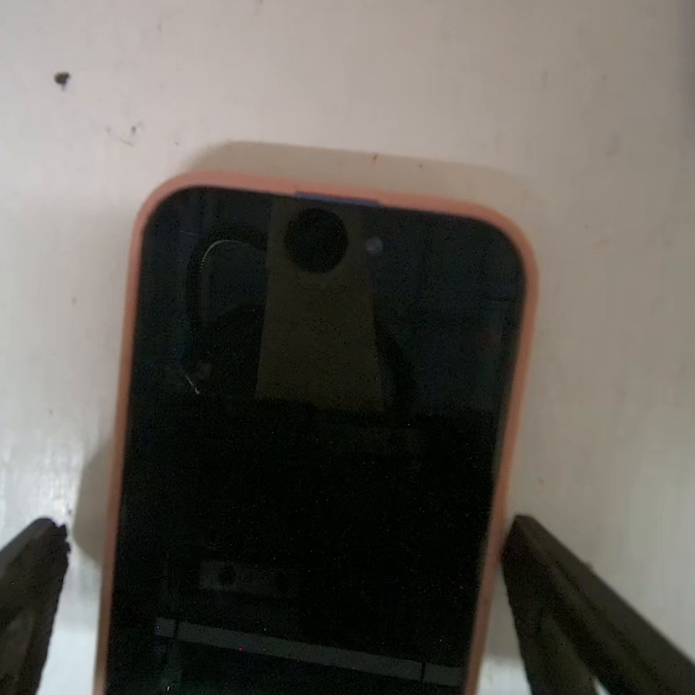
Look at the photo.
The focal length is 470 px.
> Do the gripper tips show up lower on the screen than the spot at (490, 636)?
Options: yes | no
no
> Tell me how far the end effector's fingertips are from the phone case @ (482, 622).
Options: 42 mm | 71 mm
42 mm
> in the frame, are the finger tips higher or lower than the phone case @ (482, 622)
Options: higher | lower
higher
